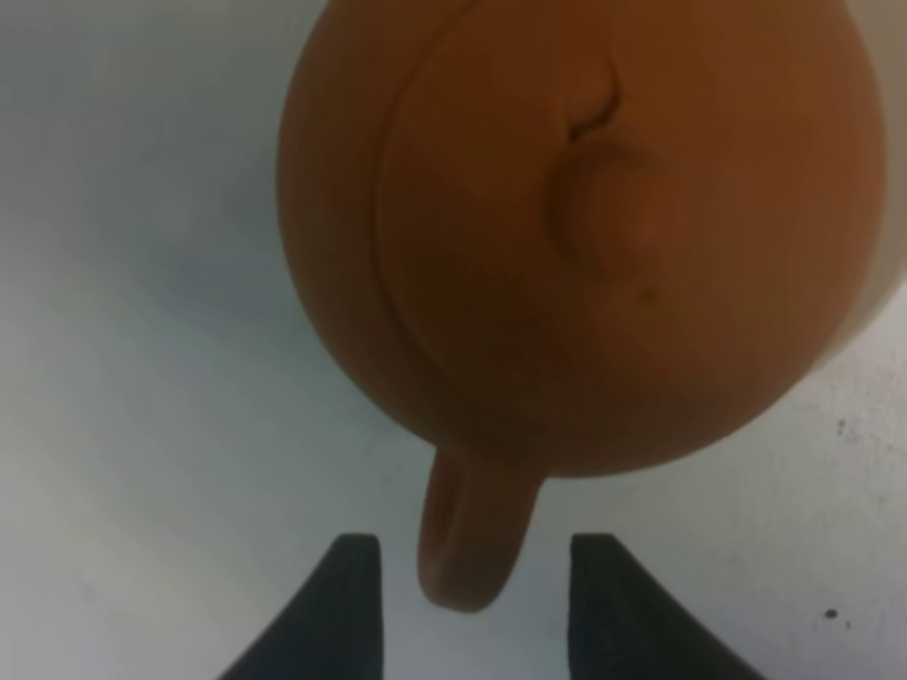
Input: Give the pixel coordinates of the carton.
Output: No carton in this image
